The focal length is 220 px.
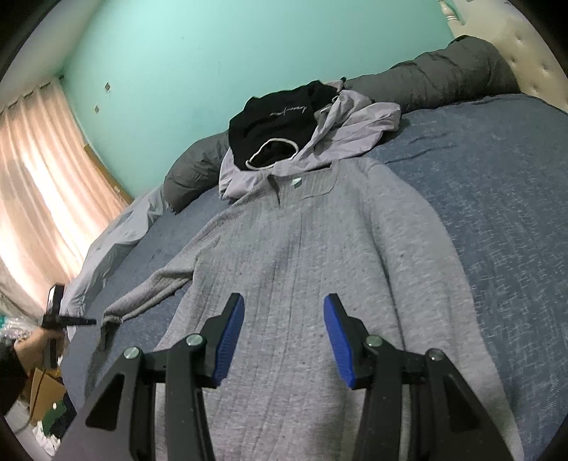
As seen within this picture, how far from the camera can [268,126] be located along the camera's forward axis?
56.5 cm

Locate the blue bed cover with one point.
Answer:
(497, 198)

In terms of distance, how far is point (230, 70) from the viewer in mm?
852

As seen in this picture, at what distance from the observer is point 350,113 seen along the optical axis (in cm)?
49.9

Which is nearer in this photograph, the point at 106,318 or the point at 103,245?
the point at 106,318

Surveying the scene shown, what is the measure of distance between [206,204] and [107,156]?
157.4 centimetres

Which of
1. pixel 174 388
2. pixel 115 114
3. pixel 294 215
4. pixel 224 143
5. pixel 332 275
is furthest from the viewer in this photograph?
pixel 115 114

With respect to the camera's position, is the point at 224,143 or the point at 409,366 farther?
the point at 224,143

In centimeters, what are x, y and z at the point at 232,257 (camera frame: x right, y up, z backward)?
(-8.7, -2.6, -38.2)

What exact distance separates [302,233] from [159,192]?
1302 millimetres

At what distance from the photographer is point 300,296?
0.258 metres

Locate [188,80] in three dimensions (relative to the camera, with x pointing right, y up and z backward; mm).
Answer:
(-539, 945, -913)

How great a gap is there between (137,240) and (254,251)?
101.3 cm

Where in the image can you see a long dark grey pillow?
(436, 82)

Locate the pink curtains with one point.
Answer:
(38, 198)

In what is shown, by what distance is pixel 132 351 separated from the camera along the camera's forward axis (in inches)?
2.63

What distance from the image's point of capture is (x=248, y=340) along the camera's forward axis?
0.812 feet

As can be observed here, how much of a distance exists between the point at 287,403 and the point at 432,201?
1.057 feet

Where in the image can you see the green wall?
[212, 53]

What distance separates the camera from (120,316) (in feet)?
1.501

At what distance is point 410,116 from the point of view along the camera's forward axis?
506mm
